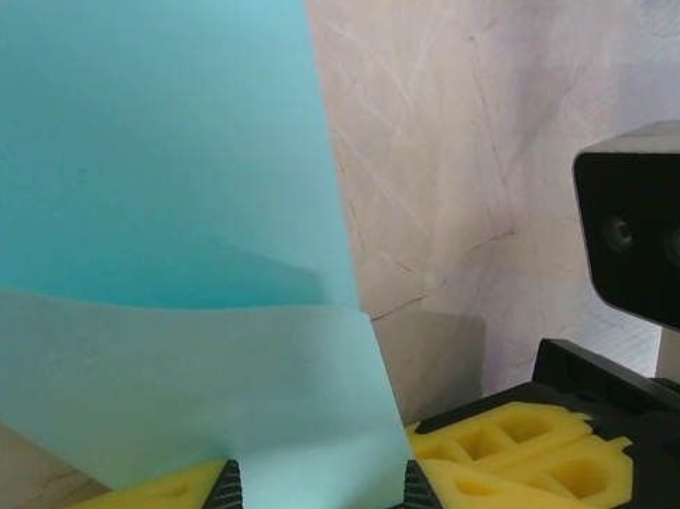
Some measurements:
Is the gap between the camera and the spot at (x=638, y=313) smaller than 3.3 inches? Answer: no
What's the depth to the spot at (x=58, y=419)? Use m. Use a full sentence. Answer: The range from the camera to the spot at (x=58, y=419) is 0.071 metres.
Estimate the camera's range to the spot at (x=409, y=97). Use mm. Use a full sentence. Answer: The distance between the lens and the spot at (x=409, y=97) is 119 millimetres.
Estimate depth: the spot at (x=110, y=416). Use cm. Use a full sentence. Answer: The estimated depth of the spot at (x=110, y=416) from the camera is 7.5 centimetres.
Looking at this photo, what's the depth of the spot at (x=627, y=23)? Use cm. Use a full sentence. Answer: The spot at (x=627, y=23) appears at a camera distance of 20.6 centimetres.
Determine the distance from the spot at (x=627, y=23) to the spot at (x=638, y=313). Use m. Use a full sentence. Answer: The distance separating the spot at (x=627, y=23) and the spot at (x=638, y=313) is roughly 0.126 metres.
